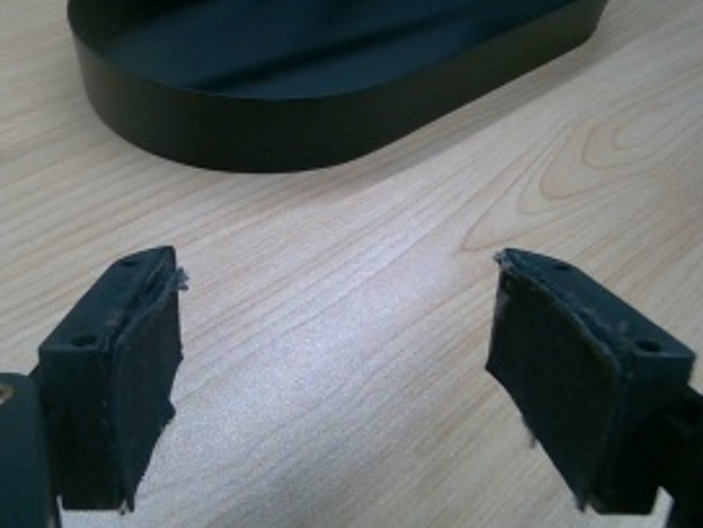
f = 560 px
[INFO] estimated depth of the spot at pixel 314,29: 27.6 cm.
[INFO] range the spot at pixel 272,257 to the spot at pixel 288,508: 7.6 cm.
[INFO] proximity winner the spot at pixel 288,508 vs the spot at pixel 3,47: The spot at pixel 288,508.
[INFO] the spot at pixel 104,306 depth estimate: 7.4 cm.
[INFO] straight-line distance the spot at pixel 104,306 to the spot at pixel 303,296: 9.3 cm.
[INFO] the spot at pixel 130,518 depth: 11.7 cm.
